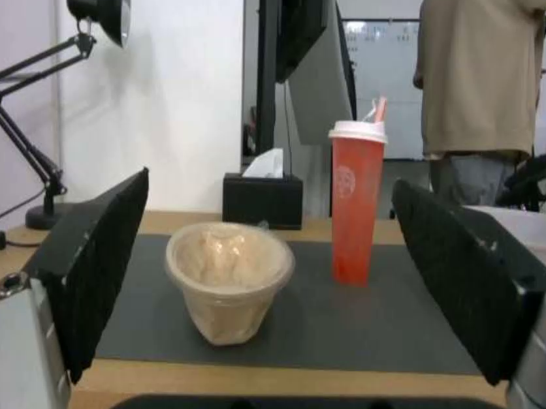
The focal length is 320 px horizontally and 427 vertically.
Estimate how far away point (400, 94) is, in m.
2.66
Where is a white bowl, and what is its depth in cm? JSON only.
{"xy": [229, 269], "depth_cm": 45.1}
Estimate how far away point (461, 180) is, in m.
1.25
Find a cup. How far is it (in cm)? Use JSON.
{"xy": [360, 141], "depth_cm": 45.5}
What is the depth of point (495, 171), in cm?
118.6
